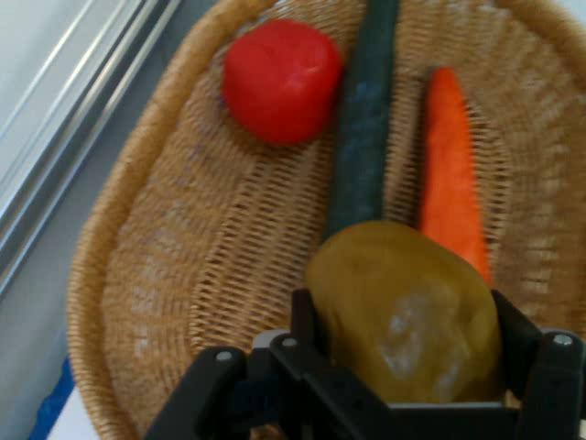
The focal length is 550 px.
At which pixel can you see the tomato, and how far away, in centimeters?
[279,81], 33.9 centimeters

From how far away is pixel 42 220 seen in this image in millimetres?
531

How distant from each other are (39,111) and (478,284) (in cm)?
46.8

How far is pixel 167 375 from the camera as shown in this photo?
335 millimetres

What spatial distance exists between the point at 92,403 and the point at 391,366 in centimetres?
21.9

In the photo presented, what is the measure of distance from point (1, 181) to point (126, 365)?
0.26m

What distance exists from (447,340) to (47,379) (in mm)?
617

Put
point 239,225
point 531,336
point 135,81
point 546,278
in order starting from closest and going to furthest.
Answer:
1. point 531,336
2. point 546,278
3. point 239,225
4. point 135,81

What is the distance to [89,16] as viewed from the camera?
53.3cm

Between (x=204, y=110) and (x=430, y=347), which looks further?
(x=204, y=110)

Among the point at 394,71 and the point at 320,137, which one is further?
the point at 320,137

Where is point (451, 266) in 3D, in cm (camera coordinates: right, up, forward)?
(4.6, -1.4, 16.1)

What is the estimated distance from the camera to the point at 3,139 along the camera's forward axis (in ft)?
1.66

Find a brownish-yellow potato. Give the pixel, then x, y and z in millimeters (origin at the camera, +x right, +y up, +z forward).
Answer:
[407,315], at (30, -25, 145)

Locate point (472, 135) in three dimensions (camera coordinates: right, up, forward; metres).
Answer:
(0.121, 0.057, 0.378)

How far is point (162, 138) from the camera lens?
359 mm

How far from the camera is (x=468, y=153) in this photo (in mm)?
345

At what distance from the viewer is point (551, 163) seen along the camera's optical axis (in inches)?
13.70

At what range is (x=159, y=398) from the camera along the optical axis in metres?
0.33
